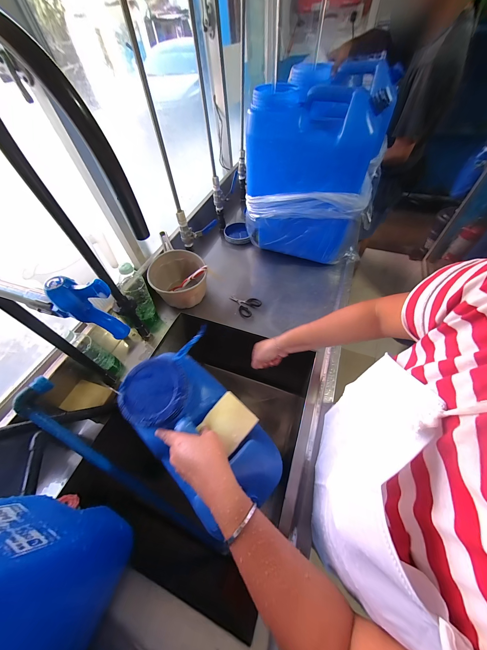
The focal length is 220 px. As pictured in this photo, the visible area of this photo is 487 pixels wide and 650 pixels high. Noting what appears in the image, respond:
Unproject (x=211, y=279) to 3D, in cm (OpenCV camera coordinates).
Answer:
(-11.5, -16.3, 79.6)

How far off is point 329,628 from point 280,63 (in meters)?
2.145

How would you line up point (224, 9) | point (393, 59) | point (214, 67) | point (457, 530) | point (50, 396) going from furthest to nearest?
1. point (224, 9)
2. point (393, 59)
3. point (214, 67)
4. point (50, 396)
5. point (457, 530)

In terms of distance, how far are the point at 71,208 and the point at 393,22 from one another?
1.353m

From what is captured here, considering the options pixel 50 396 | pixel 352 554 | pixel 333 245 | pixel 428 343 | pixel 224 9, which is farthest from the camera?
pixel 224 9

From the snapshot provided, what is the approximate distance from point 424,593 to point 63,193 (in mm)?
762

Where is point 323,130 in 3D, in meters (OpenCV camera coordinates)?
(0.195, -0.471, 0.544)

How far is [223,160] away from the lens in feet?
3.489

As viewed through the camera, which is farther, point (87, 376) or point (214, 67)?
point (214, 67)

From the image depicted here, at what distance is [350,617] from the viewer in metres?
0.229

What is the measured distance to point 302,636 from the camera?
21.9 centimetres

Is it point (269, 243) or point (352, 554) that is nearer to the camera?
point (352, 554)

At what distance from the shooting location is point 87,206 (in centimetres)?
51.8

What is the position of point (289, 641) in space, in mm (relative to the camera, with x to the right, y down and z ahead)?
(46, 313, 222)

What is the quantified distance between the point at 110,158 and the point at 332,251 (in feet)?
2.205

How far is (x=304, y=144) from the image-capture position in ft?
1.784

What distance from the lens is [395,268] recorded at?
6.475 ft

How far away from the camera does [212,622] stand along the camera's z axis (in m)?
0.350

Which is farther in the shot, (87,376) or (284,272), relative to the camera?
(284,272)

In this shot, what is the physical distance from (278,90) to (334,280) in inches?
20.89

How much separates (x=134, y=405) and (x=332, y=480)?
330 mm

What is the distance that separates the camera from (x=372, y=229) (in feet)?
4.541

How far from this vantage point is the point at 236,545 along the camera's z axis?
262mm
